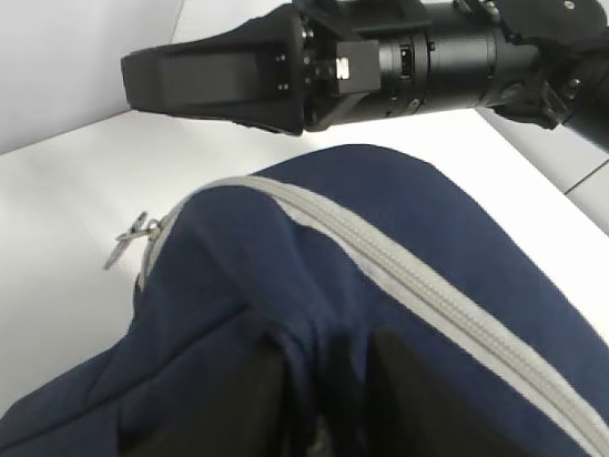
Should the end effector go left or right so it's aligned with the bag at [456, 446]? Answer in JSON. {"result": "right"}
